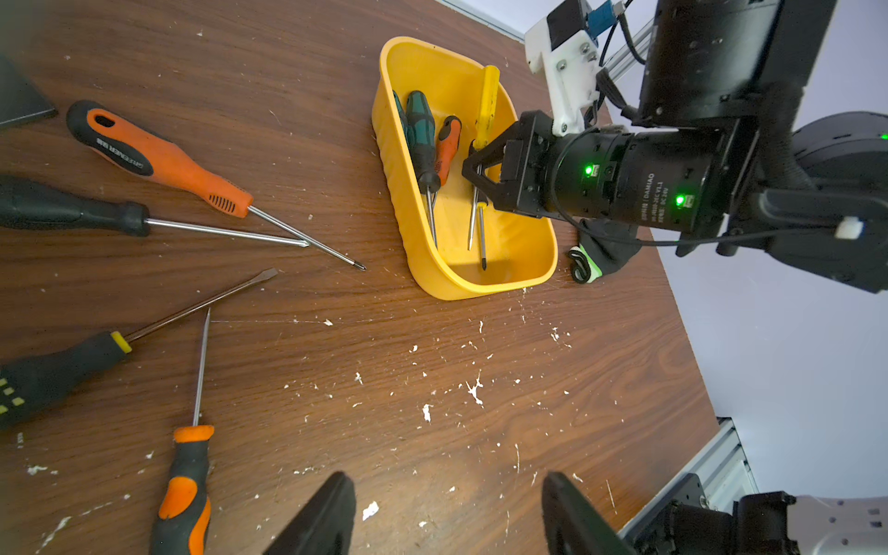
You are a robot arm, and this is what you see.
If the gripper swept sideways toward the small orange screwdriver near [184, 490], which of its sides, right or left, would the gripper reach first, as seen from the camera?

right

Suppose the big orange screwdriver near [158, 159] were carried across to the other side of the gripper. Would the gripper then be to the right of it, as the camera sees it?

no

